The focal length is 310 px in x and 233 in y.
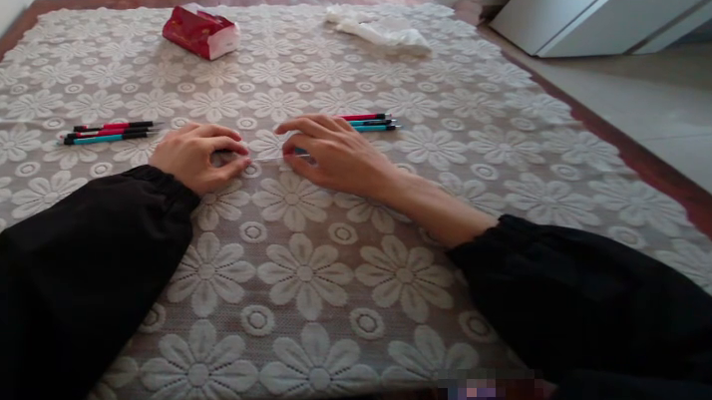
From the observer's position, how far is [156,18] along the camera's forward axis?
0.471 m

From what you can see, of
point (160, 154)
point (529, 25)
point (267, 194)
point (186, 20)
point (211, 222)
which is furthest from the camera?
point (529, 25)

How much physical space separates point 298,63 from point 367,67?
0.118 meters

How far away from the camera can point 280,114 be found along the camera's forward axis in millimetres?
428

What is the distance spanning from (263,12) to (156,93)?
38.6 cm

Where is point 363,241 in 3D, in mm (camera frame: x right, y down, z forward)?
(3, 56, 377)

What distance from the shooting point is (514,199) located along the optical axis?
1.509ft

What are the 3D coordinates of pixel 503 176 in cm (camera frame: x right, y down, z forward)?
(16.7, -4.5, 47.2)

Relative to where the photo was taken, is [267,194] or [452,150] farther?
[452,150]

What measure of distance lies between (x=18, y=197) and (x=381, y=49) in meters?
0.655

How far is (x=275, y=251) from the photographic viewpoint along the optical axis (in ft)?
1.120

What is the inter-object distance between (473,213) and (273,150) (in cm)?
22.3

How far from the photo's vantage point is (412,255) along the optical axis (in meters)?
0.387

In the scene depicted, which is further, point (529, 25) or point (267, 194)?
point (529, 25)

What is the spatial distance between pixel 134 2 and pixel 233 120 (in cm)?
57.2

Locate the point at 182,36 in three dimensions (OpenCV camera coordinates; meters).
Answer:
(-0.276, -0.366, 0.414)

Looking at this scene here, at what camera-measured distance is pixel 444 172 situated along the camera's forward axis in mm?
452

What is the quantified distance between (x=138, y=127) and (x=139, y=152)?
51 millimetres

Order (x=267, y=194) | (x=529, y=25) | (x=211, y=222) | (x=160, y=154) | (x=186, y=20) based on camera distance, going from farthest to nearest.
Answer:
(x=529, y=25) → (x=186, y=20) → (x=267, y=194) → (x=211, y=222) → (x=160, y=154)

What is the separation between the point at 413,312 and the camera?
14.23 inches

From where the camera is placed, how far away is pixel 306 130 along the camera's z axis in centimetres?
35.4

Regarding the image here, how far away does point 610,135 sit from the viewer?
0.561m

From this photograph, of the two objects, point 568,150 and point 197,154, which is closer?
point 197,154
